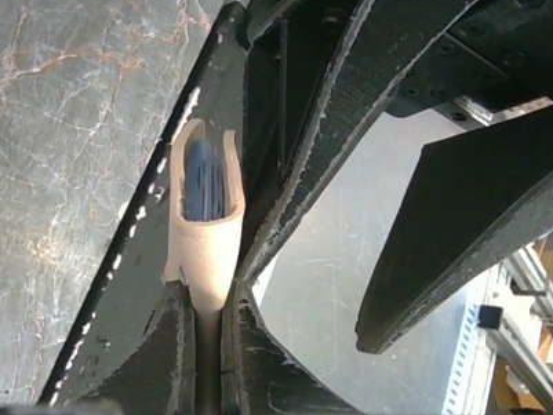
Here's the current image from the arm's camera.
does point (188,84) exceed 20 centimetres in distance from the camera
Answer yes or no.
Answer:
yes
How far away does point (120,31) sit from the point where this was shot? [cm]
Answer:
34.1 centimetres
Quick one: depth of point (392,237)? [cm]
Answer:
20.3 centimetres
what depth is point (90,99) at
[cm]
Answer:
32.4 centimetres
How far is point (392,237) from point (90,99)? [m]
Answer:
0.200 metres
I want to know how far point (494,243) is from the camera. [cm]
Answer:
17.0 centimetres
